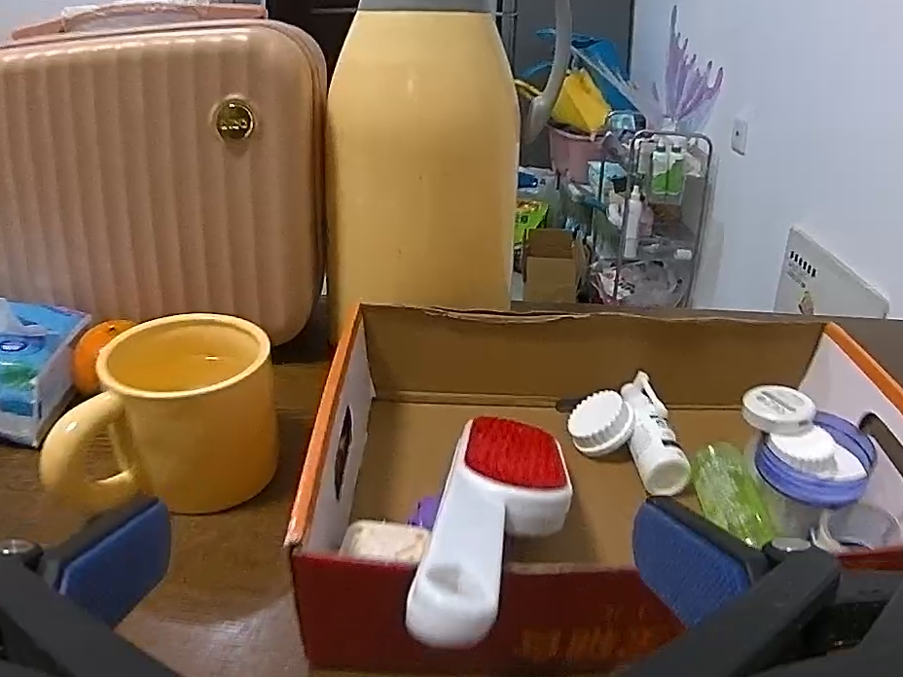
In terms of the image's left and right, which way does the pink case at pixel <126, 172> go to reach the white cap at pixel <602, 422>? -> right
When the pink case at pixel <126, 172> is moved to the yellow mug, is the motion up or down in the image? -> down
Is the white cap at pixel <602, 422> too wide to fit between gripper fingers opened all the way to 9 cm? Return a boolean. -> False
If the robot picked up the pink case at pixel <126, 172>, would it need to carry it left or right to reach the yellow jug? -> right
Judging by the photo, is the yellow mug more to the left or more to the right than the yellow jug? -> left
